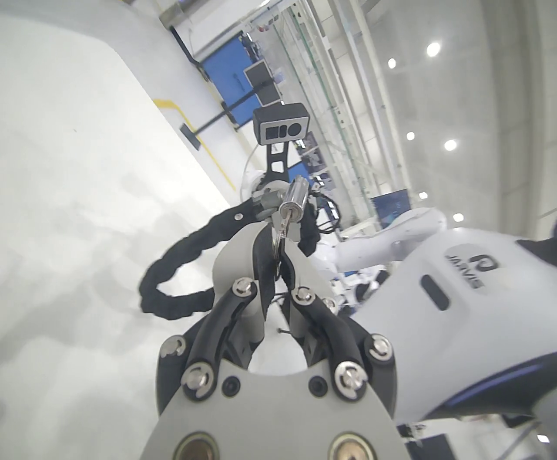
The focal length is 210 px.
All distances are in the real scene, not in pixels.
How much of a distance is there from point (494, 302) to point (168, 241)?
1.731ft

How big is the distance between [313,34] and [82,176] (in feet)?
17.66

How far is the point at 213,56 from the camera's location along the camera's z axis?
10.979ft

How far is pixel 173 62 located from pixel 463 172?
207.69 inches

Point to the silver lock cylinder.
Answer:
(295, 196)

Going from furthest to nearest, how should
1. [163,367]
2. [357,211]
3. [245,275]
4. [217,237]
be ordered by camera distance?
[357,211], [217,237], [245,275], [163,367]

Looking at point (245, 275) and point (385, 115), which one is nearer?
point (245, 275)

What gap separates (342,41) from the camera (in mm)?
3976

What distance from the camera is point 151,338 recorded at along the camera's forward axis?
293 mm

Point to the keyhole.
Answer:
[286, 212]

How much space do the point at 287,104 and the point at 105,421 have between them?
416 millimetres

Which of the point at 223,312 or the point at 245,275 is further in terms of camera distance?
the point at 245,275

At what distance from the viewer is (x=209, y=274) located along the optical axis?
19.12 inches

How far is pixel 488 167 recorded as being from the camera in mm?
3266

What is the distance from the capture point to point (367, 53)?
12.544 feet

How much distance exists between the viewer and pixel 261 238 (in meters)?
0.12

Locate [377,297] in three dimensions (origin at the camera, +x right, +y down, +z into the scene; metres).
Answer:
(0.205, 0.119, 0.405)

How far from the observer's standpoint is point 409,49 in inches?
131.07

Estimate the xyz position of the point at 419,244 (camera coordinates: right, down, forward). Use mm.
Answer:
(312, 16, 435)
